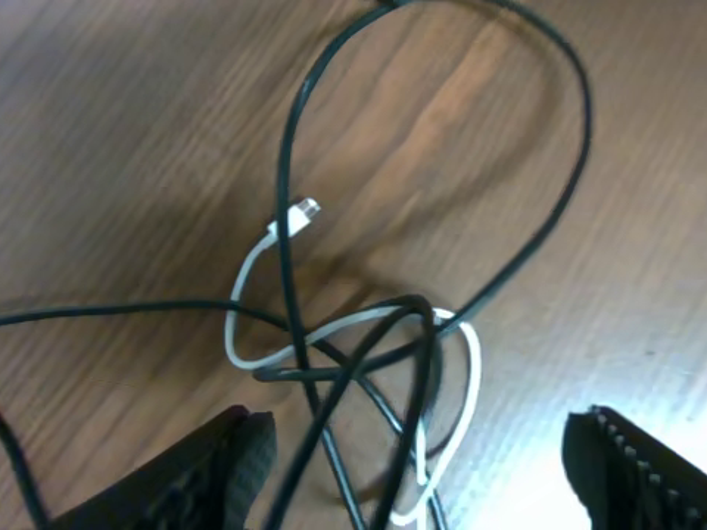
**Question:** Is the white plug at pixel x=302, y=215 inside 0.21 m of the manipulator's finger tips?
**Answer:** Yes

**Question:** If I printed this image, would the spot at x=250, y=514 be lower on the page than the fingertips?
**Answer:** Yes

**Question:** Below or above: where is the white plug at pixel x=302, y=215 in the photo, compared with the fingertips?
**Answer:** Above

